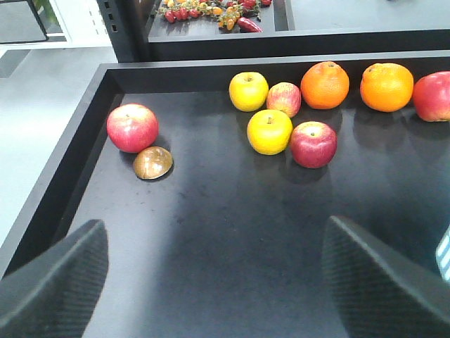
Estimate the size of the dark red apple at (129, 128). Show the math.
Actual size ≈ 9.0 cm
Edge pixels: (112, 140), (153, 112)
Size in pixels = √((153 − 112)² + (140 − 112)²) = 50 px
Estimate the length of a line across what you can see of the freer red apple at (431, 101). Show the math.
Actual size ≈ 8.5 cm
Edge pixels: (431, 74), (431, 121)
Size in pixels = 121 − 74 = 47 px
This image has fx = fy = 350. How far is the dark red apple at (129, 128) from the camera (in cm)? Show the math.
Distance = focal length × actual size ÷ size in pixels = 350 × 9.0 ÷ 50 = 63.0 cm
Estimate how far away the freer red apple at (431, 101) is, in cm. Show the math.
Distance = focal length × actual size ÷ size in pixels = 350 × 8.5 ÷ 47 = 63.3 cm
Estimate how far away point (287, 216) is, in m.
0.548
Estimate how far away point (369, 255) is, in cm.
9.1
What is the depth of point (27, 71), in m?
1.924
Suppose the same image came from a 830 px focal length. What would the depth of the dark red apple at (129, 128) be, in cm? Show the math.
Distance = focal length × actual size ÷ size in pixels = 830 × 9.0 ÷ 50 = 149.4 cm
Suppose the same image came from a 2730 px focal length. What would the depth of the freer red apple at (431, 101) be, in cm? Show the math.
Distance = focal length × actual size ÷ size in pixels = 2730 × 8.5 ÷ 47 = 493.7 cm
